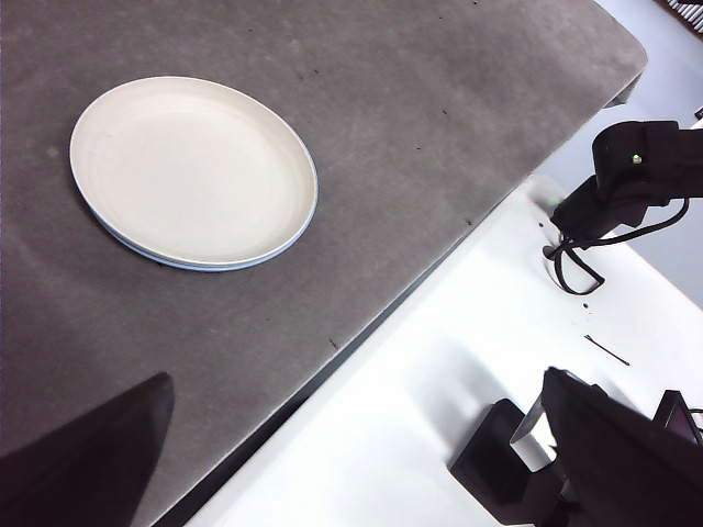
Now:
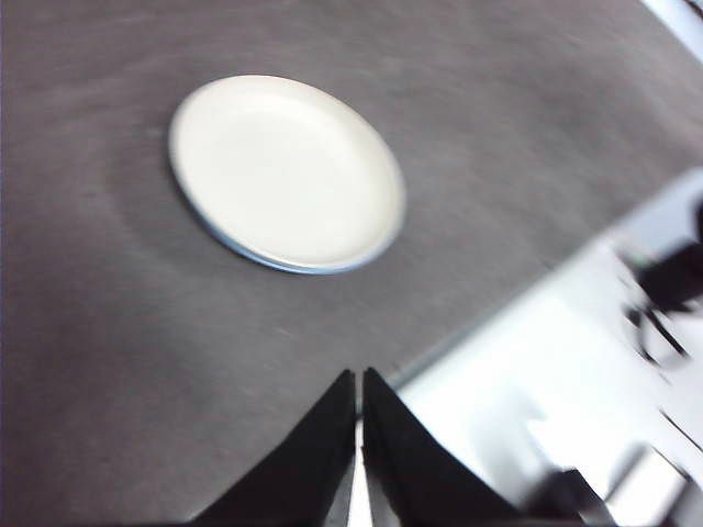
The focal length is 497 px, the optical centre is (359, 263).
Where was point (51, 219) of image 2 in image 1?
out of view
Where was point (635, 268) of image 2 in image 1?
[549, 209]
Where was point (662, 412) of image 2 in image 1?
[588, 337]
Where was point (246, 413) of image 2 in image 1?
[188, 415]
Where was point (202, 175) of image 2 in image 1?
[108, 188]
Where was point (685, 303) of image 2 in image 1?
[600, 238]
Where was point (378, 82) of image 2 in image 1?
[279, 67]
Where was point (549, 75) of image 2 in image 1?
[451, 35]
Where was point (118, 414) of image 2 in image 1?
hidden
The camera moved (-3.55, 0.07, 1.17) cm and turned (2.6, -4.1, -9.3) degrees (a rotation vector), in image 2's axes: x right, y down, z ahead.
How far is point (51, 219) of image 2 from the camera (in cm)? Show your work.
Match in image 1: out of view, so can't triangulate
Depth by eye ≈ 37.9 cm
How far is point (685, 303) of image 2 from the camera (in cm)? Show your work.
Match in image 1: (600, 238)
Lens distortion: small
Without the rotation = (600, 238) rotated by (-2.6, 4.1, 9.3) degrees = (645, 304)
Shift in x = 645 - 685 = -40 px
Pixels from centre = 645 - 359 = 286 px
Depth = (focal length * move right - pixels from centre * move ahead) / shift = (497 * (-3.55) - 286 * 1.17) / (-40) = (-1764.35 - 334.62) / (-40) = -2098.97 / (-40) = 52.5 cm
